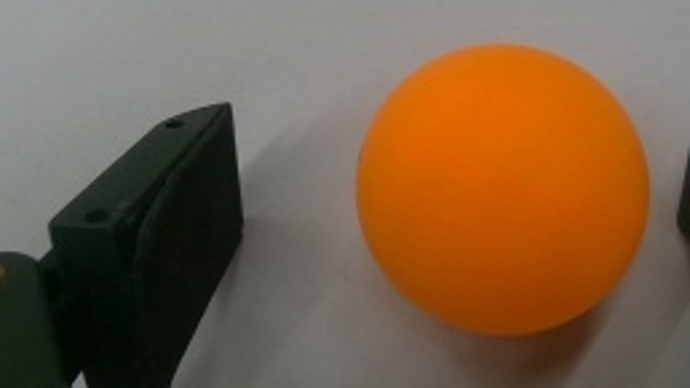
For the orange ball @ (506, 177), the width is 4 centimeters.
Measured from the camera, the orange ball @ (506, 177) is 7 centimeters away.
